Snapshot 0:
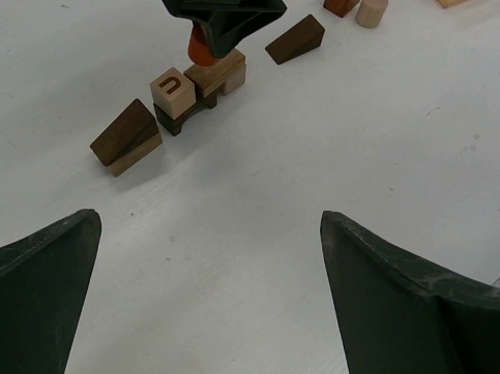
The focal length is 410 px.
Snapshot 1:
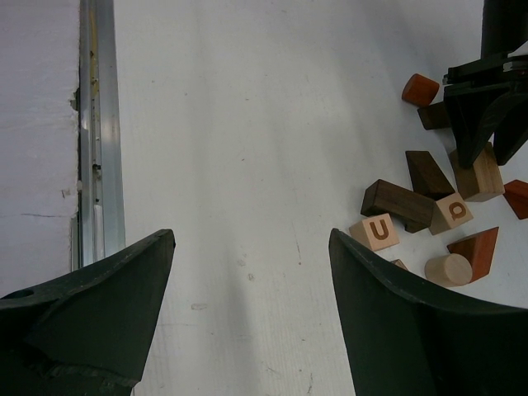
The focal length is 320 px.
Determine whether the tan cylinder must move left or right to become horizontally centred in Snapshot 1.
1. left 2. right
1

